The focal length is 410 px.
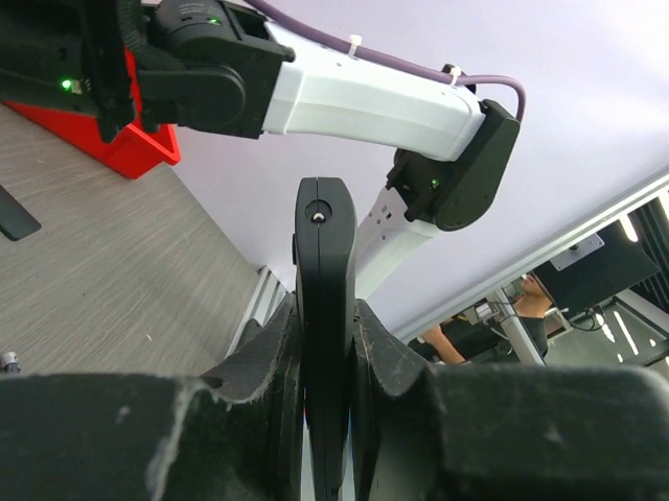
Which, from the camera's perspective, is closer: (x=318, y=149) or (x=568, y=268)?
(x=318, y=149)

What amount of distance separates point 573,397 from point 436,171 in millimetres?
359

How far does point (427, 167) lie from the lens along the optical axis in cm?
38.4

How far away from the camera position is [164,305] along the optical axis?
0.50m

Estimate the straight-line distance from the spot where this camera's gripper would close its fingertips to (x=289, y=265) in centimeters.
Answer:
73.1

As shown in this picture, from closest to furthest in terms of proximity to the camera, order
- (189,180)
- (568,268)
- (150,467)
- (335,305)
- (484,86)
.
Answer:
(150,467)
(335,305)
(484,86)
(189,180)
(568,268)

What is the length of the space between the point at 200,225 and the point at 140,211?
142 mm

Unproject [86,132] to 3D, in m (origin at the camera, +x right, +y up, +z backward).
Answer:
(-0.310, 0.150, -0.505)

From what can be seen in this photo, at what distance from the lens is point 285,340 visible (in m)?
0.10

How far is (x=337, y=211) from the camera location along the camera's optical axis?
92 mm

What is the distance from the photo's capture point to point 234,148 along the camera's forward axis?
78.6cm

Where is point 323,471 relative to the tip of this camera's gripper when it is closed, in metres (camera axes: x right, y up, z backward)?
(0.000, -0.051, 0.020)

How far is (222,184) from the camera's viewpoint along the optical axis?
2.659 feet

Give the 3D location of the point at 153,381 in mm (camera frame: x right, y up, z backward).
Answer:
(-15, -11, -33)

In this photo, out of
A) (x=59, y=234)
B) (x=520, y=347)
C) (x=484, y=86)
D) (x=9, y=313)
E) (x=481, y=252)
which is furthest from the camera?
(x=520, y=347)

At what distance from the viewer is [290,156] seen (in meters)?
0.79

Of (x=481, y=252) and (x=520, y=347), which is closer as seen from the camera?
(x=481, y=252)

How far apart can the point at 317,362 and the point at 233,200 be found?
29.98 inches

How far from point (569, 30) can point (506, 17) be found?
4.49 inches

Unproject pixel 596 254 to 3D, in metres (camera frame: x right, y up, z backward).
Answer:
(0.592, -0.003, -0.924)

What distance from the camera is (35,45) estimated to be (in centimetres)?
19.1

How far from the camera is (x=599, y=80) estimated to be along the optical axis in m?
0.73

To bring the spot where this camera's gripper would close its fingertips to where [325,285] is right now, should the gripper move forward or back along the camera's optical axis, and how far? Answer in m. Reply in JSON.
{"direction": "back", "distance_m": 0.061}

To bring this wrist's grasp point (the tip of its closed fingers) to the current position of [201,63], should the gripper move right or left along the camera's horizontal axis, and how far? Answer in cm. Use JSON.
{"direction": "left", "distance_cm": 6.7}

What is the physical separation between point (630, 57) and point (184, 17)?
2.676ft

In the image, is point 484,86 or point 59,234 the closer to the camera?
point 59,234

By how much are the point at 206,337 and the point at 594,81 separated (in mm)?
790
